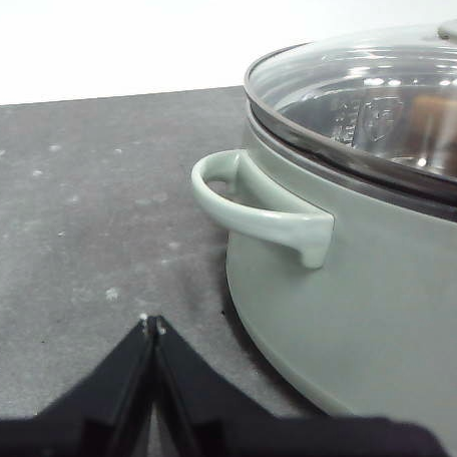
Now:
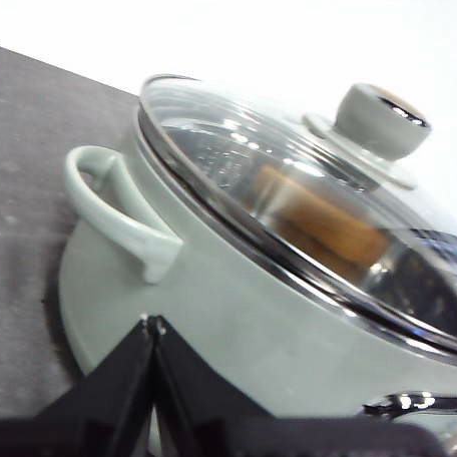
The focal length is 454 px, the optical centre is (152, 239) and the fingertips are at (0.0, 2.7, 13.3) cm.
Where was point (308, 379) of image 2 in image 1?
out of view
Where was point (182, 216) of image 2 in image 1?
[324, 191]
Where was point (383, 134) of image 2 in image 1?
out of view
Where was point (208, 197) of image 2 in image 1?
[348, 162]
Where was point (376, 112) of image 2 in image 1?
out of view
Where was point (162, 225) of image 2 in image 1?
[306, 207]
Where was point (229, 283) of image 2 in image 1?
[404, 245]
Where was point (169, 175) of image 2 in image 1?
[297, 154]
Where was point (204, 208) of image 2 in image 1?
[347, 175]
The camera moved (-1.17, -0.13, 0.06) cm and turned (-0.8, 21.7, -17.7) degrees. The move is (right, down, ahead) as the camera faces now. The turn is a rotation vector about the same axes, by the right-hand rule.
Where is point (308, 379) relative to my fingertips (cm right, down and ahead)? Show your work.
Match in image 1: out of view, so can't triangulate
Estimated depth: about 17.7 cm
Right of the camera = (x - centre x) * depth / focal length = (308 - 152) * 17.7 / 454 = 6.1 cm
Down from the camera = (y - centre y) * depth / focal length = (379 - 239) * 17.7 / 454 = 5.5 cm
From the fingertips = (right, down, depth) - fingertips = (6.1, 5.5, 17.7) - (0.0, 2.7, 13.3) = (6.1, 2.8, 4.4) cm
Would closing now pinch that exact spot? no
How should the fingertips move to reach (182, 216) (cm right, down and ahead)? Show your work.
Match in image 1: (324, 191)
Lens distortion: small
Without the rotation = (324, 191) rotated by (0.8, -21.7, 17.7) degrees = (154, 214)
Shift in x = 154 - 182 = -28 px
Pixels from centre = 154 - 152 = 2 px
Depth = (focal length * move right - pixels from centre * move ahead) / shift = (454 * (-1.17) - 2 * 0.06) / (-28) = (-531.18 - 0.12) / (-28) = -531.3 / (-28) = 19.0 cm
Right of the camera = (x - centre x) * depth / focal length = (182 - 152) * 19.0 / 454 = 1.3 cm
Down from the camera = (y - centre y) * depth / focal length = (216 - 239) * 19.0 / 454 = -1.0 cm
From the fingertips = (right, down, depth) - fingertips = (1.3, -1.0, 19.0) - (0.0, 2.7, 13.3) = (1.3, -3.7, 5.7) cm
Would closing now pinch that exact spot? no
